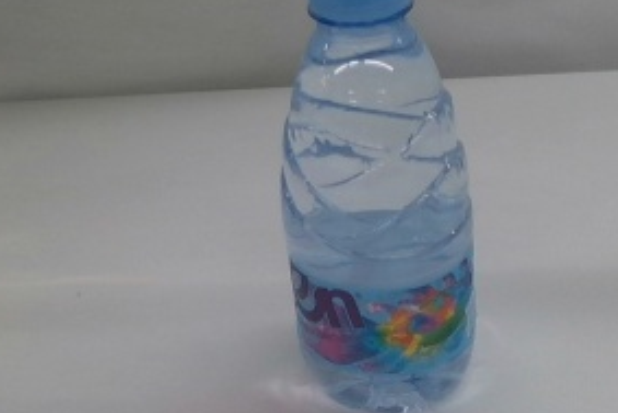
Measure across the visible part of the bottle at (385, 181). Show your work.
Real size ≈ 6.0 cm
Edges: (282, 194), (466, 171)
Size in the image = √((466 − 282)² + (194 − 171)²) = 185 px
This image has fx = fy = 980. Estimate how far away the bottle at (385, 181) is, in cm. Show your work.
Depth = focal length × real size / size in the image = 980 × 6.0 / 185 = 31.8 cm
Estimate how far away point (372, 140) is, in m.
0.301
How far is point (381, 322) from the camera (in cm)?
32.3
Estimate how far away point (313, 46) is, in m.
0.307
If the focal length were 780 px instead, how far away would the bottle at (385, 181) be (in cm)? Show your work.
Depth = focal length × real size / size in the image = 780 × 6.0 / 185 = 25.3 cm
